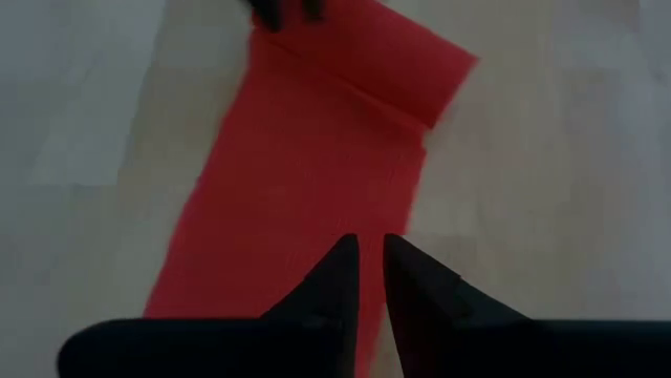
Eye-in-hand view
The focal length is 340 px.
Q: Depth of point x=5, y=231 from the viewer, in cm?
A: ~16.1cm
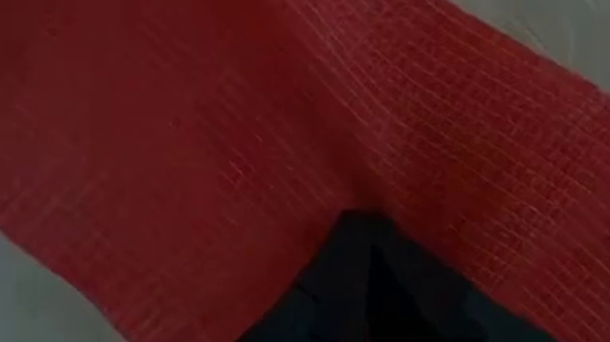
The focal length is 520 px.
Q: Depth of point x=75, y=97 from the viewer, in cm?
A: ~9.2cm
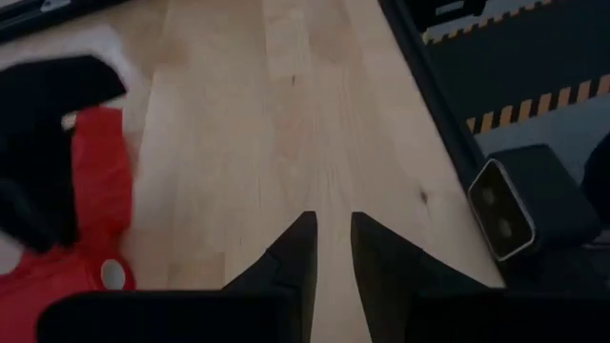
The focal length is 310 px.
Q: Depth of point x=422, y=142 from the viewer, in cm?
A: ~21.7cm
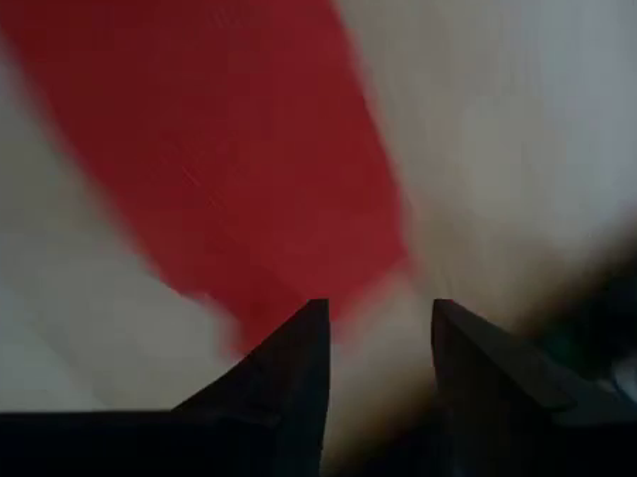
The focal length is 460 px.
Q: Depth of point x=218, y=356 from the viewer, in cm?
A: ~17.7cm
